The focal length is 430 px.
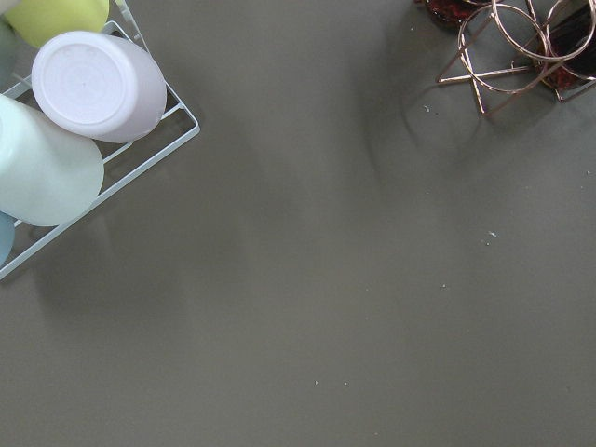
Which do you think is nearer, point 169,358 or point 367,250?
point 169,358

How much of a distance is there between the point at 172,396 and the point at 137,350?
4.9 cm

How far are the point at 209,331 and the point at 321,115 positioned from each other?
227 mm

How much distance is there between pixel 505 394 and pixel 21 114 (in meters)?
0.44

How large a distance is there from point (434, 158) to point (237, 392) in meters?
0.28

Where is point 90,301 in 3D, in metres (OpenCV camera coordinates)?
(-0.180, 0.065, 0.374)

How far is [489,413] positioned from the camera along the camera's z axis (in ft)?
1.30

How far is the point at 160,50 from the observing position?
0.41 metres

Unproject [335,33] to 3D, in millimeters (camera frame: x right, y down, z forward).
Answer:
(37, -191, 431)

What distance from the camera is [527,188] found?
430mm

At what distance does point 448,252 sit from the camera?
412mm

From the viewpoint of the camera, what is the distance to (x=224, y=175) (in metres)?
0.40

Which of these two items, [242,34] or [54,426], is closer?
[54,426]

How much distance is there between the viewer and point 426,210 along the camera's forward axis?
1.365ft

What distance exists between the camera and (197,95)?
0.41 meters

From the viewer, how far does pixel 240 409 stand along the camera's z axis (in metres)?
0.38

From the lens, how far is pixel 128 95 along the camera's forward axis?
24.6cm

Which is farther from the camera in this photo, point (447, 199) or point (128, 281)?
point (447, 199)

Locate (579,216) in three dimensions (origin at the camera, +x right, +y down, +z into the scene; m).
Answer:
(0.281, -0.010, 0.431)

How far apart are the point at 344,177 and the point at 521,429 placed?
0.28 meters

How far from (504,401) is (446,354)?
0.227 feet
